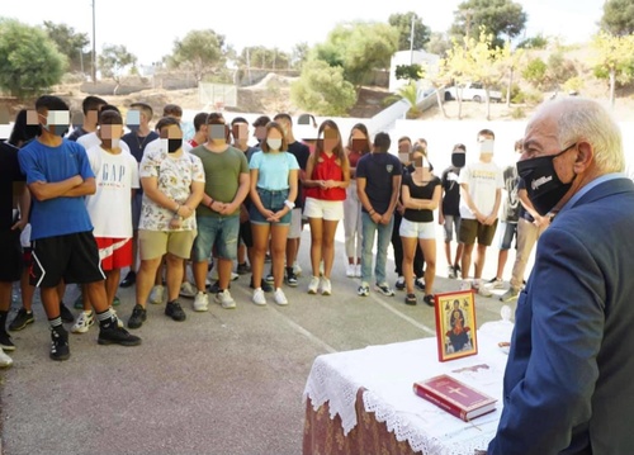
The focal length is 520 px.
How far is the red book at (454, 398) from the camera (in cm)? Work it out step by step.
Edge pixels: (422, 381), (487, 413)
Physical span ≈ 29.7 cm
Span in pixels = √((487 − 422)² + (413 − 381)²) = 72 px
Depth = focal length × physical span / span in pixels = 520 × 29.7 / 72 = 214.5 cm
